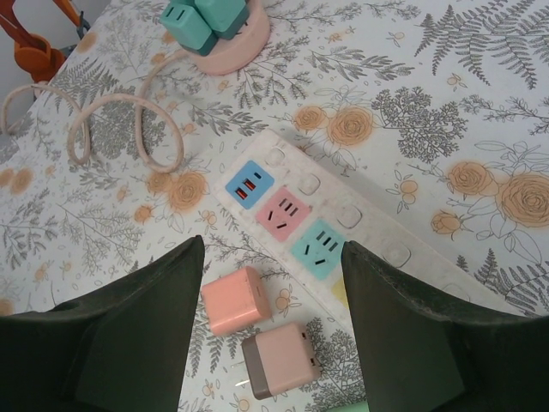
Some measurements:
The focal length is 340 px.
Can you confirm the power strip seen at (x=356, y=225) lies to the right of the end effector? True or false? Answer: true
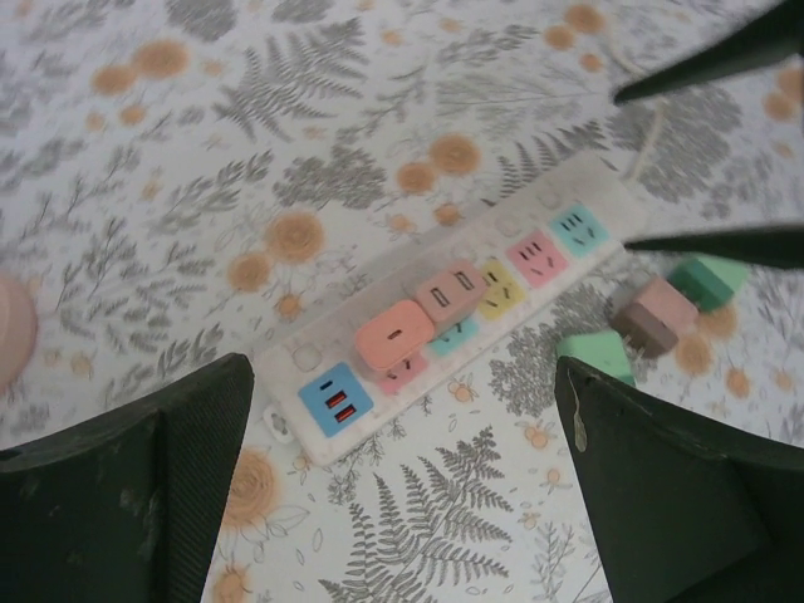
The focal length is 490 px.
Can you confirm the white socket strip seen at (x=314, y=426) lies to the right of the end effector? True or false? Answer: false
